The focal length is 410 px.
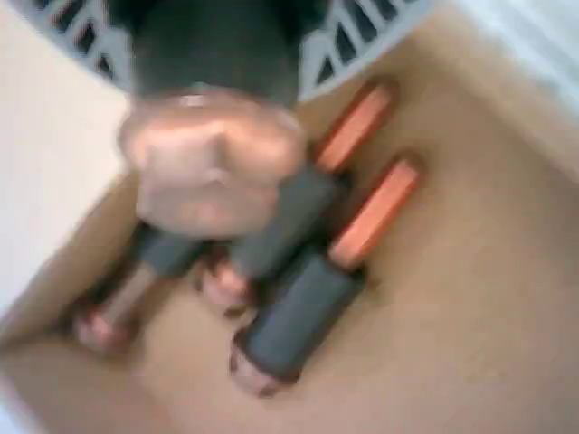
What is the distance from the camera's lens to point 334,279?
162mm

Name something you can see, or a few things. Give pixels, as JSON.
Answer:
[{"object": "cardboard box", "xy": [470, 299]}]

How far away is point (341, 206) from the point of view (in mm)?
176
